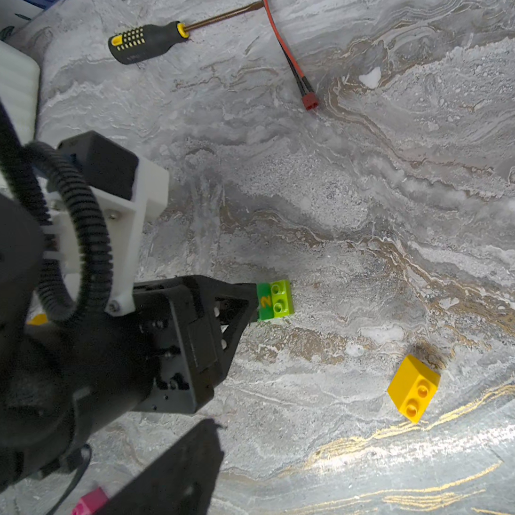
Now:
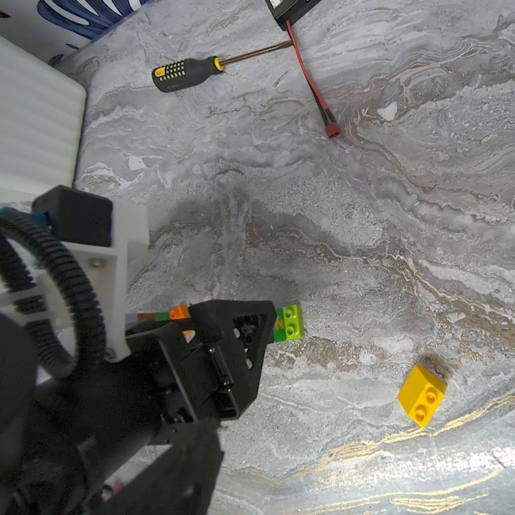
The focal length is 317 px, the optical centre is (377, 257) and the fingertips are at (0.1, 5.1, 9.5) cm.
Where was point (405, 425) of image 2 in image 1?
[396, 419]
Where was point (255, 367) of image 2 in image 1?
[229, 348]
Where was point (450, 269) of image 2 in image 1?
[442, 250]
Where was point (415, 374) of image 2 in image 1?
[406, 365]
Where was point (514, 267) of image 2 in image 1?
[512, 246]
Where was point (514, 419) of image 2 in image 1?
[512, 410]
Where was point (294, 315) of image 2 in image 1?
[283, 291]
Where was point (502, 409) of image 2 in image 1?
[500, 399]
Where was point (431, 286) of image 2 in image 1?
[421, 270]
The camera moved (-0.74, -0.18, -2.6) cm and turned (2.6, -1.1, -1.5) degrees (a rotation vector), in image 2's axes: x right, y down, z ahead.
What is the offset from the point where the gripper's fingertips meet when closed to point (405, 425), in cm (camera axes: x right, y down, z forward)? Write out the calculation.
In image 1: (396, 419)
Lens distortion: small, but non-square pixels can throw off triangulation
Depth by eye ~ 28.9 cm
Right of the camera ~ 2.5 cm
Down from the camera ~ 14.3 cm
From the fingertips = (right, down, depth) - fingertips = (2.5, 14.3, 28.9) - (0.1, 5.1, 9.5) = (2.4, 9.2, 19.4) cm
Would closing now pinch that exact spot? no
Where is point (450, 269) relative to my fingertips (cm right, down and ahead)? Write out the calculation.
In image 1: (442, 250)
Lens distortion: small
With the camera's turn undone = (442, 250) rotated by (-2.6, 1.1, 1.5) degrees = (448, 266)
Parallax in y = 266 - 269 = -3 px, too small to triangulate
Depth by eye ~ 29.4 cm
Right of the camera = (x - centre x) * depth / focal length = (450 - 377) * 29.4 / 317 = 6.8 cm
Down from the camera = (y - centre y) * depth / focal length = (269 - 257) * 29.4 / 317 = 1.1 cm
From the fingertips = (right, down, depth) - fingertips = (6.8, 1.1, 29.4) - (0.1, 5.1, 9.5) = (6.7, -4.0, 19.9) cm
Would closing now pinch that exact spot? no
